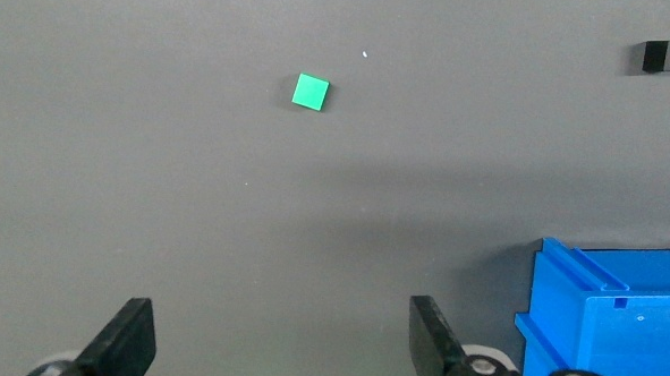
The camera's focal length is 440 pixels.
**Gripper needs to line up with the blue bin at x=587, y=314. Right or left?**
right

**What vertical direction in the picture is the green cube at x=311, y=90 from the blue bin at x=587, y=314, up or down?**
up

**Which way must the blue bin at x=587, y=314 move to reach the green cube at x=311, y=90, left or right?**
left

